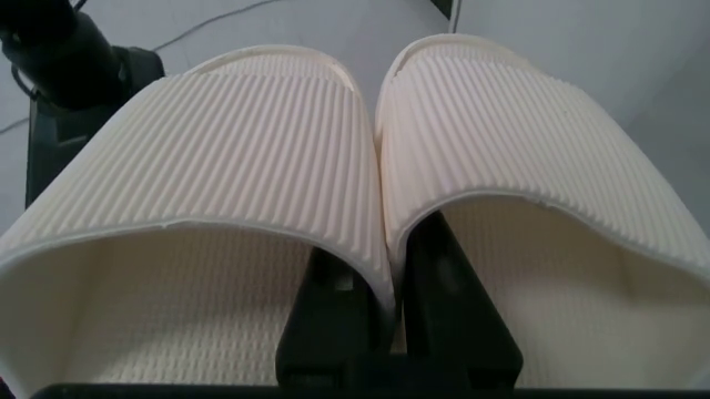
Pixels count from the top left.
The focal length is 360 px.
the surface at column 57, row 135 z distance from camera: 0.391 m
